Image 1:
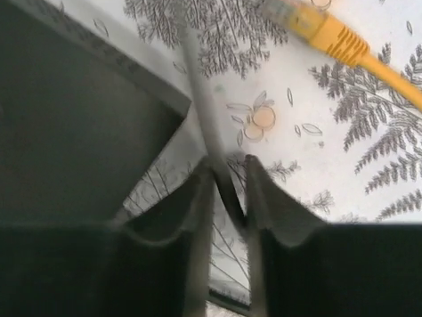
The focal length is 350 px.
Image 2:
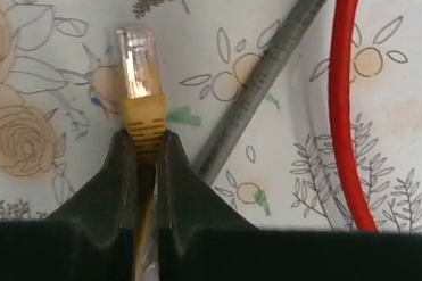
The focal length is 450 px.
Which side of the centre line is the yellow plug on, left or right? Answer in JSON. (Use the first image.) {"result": "right"}
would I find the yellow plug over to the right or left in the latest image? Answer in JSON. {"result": "left"}
